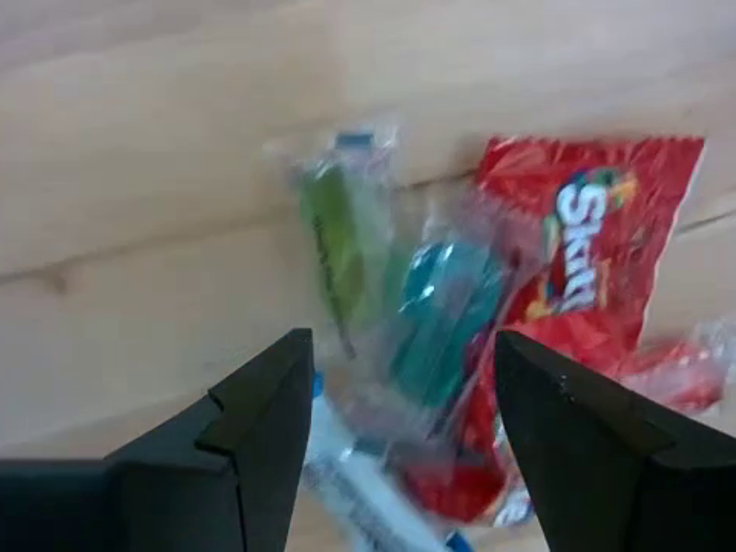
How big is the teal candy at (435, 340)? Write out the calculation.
Real span ≈ 4.4 cm
Edge pixels: (415, 401), (468, 244)
Apparent span = sqrt((468 - 415)^2 + (401 - 244)^2) = 166 px
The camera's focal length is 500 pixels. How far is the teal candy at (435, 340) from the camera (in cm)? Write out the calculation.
Depth = focal length * real span / apparent span = 500 * 4.4 / 166 = 13.3 cm
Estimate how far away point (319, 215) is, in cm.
12.8
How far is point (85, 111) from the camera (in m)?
0.115
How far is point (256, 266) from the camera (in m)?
0.133
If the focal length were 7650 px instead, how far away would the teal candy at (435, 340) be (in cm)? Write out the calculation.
Depth = focal length * real span / apparent span = 7650 * 4.4 / 166 = 202.8 cm
